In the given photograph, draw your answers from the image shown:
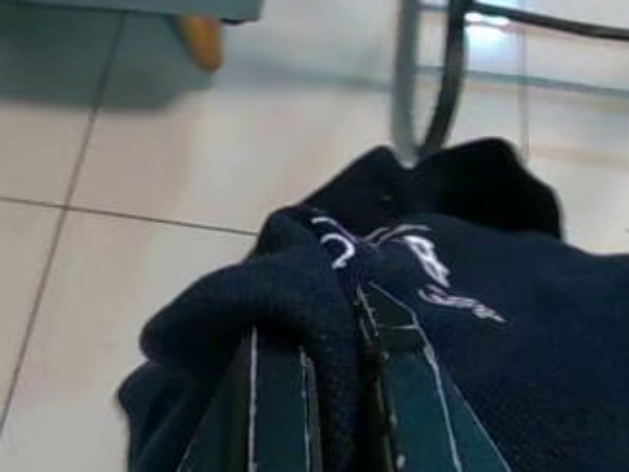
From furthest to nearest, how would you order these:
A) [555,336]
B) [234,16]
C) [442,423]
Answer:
[234,16], [555,336], [442,423]

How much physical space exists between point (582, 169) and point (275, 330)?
0.932 m

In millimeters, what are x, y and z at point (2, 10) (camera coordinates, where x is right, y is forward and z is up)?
(-407, 987, 295)

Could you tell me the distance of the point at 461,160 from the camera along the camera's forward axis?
20.4 cm

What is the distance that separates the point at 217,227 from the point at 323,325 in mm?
803

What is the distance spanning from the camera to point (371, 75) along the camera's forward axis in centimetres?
99.3

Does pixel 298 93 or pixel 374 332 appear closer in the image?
pixel 374 332

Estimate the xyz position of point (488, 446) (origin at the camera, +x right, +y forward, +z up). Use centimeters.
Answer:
(1.7, 7.8, -2.1)

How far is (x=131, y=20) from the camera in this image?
3.280 feet

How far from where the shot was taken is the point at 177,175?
0.906 meters

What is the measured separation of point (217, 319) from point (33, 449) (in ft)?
2.449

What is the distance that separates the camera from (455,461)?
0.075 meters

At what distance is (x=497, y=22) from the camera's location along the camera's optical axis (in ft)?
3.450

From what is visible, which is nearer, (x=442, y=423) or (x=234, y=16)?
(x=442, y=423)

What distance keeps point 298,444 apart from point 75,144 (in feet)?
2.932

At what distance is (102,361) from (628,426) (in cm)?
74.8

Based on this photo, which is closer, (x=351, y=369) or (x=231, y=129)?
(x=351, y=369)

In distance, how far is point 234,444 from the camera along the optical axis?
2.89 inches

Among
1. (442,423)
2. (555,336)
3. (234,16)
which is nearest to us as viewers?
(442,423)

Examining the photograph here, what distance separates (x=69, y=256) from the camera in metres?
0.852

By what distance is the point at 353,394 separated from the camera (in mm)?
85

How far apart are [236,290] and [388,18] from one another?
99.6 cm

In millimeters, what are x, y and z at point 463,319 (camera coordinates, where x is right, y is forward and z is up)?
(25, 133, -14)
